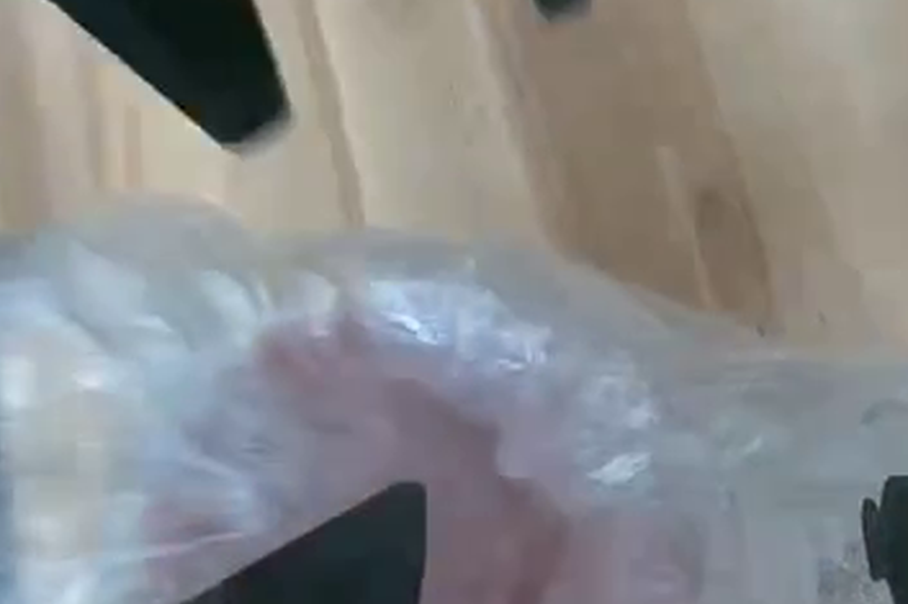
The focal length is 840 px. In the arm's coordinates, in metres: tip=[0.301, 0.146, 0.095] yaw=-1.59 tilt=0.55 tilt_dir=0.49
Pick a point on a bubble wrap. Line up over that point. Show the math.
Bubble wrap: pixel (670, 476)
Spot straight below the gripper: (733, 484)
Gap right in the image ≈ -0.015 m
Gap up in the image ≈ 0.002 m
Image right, in the arm's axes = (cos(yaw), sin(yaw)) = (cos(-1.59), sin(-1.59)) = (-0.019, -1.000)
Image up, in the arm's axes = (-sin(yaw), cos(yaw)) = (1.000, -0.019)
Move = gap right × image right + gap up × image up = -0.015 × (-0.019, -1.000) + 0.002 × (1.000, -0.019) = (0.002, 0.015) m
New position = tip + move = (0.301, 0.146) + (0.002, 0.015) = (0.303, 0.161) m
Length of the move = √(0.002² + 0.015²) = 0.015 m
Already lined up (within 0.02 m)? 0.015 < 0.02, so yes
